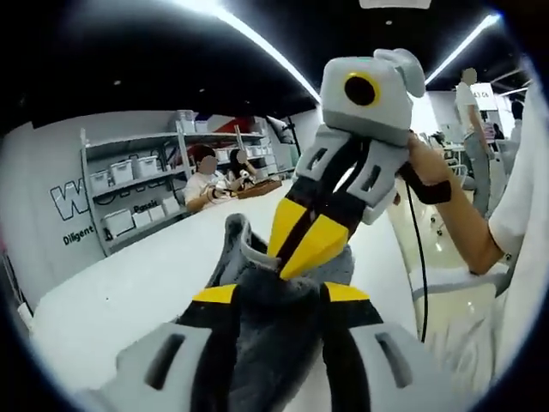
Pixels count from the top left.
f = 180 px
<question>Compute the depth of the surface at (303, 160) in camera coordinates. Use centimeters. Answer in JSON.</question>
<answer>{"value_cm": 14.0}</answer>
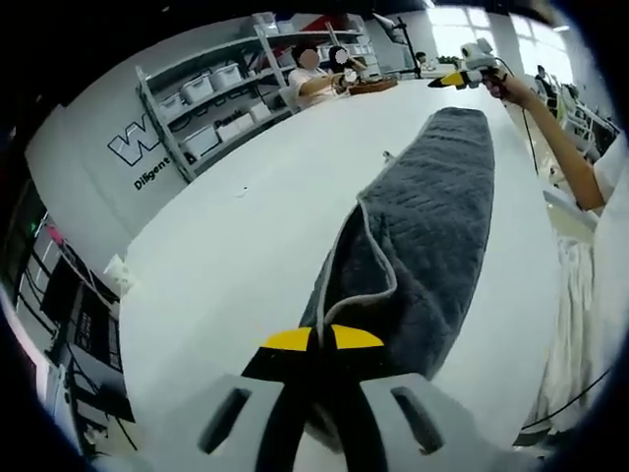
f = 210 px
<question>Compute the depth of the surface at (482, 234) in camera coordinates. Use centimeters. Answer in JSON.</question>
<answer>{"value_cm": 17.0}</answer>
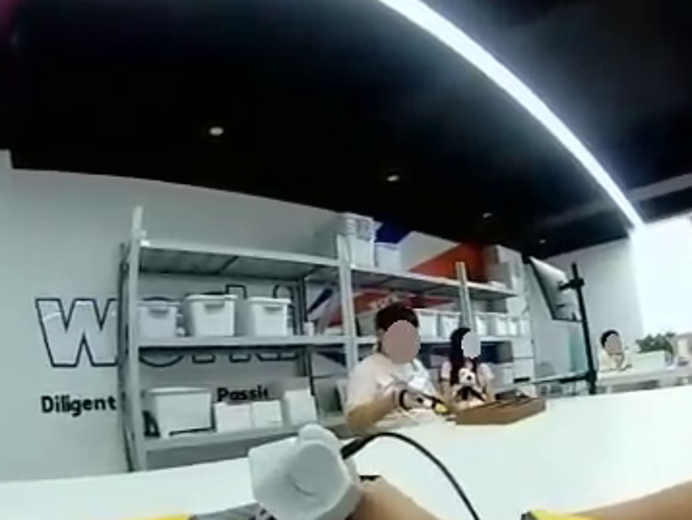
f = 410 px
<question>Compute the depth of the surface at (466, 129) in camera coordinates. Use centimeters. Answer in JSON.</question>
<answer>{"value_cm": 333.3}</answer>
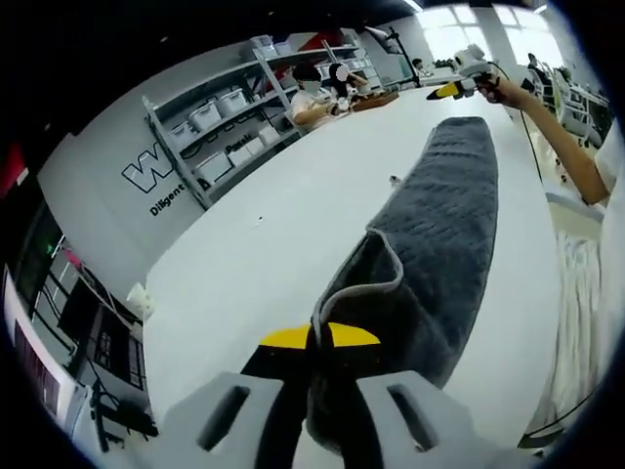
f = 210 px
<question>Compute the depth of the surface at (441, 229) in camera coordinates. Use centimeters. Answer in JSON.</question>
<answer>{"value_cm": 22.1}</answer>
